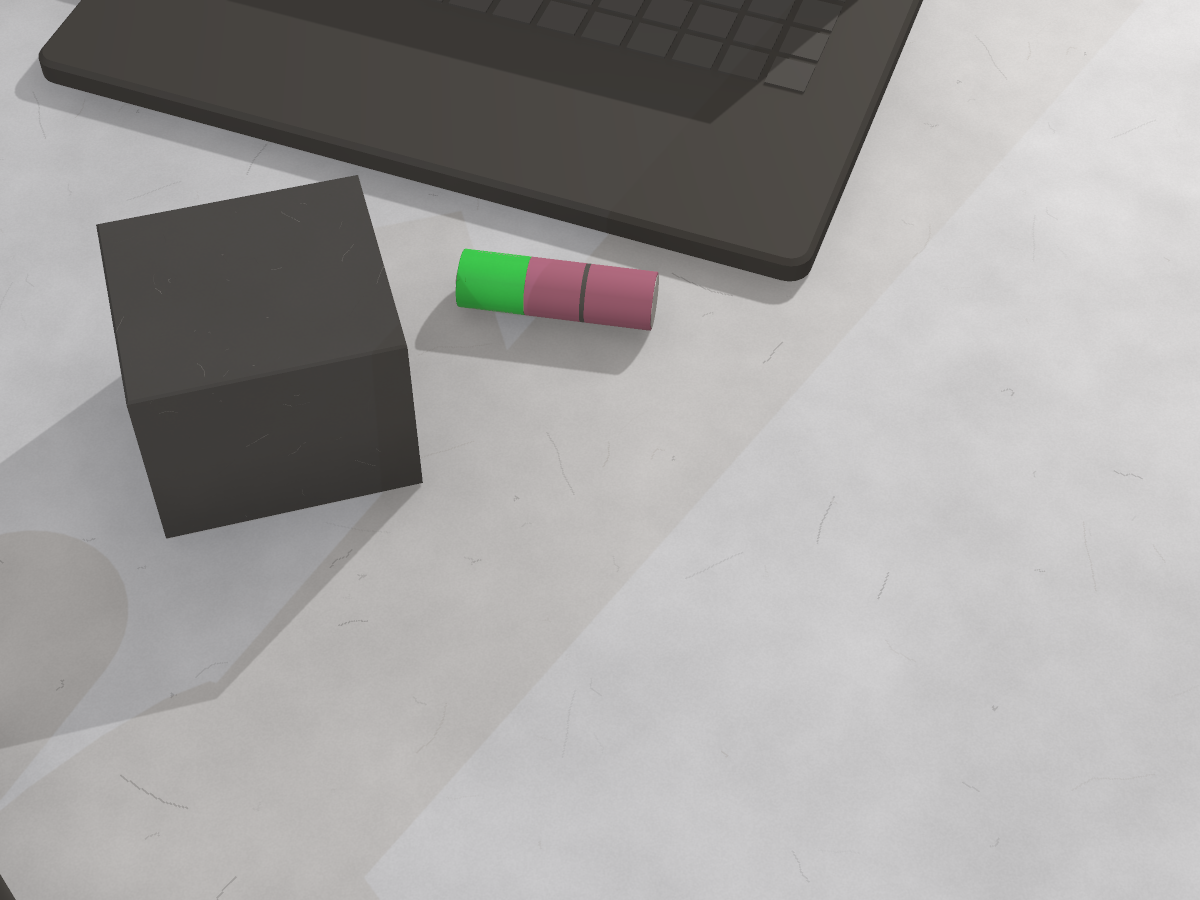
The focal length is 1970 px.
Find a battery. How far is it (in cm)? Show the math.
Position in the image: (557, 289)
Endpoints: (456, 276), (656, 301)
Span in pixels = sqrt((656 - 456)^2 + (301 - 276)^2) = 202 px
True span: about 7.1 cm
Distance from the camera = focal length * true span / span in pixels = 1970 * 7.1 / 202 = 69.2 cm
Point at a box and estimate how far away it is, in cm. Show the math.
Position in the image: (261, 355)
Endpoints: (231, 199), (293, 510)
Span in pixels = sqrt((293 - 231)^2 + (510 - 199)^2) = 317 px
True span: about 10.3 cm
Distance from the camera = focal length * true span / span in pixels = 1970 * 10.3 / 317 = 64.0 cm
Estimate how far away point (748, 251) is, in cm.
71.0
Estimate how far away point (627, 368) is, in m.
0.691
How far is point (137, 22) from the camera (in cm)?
78.4
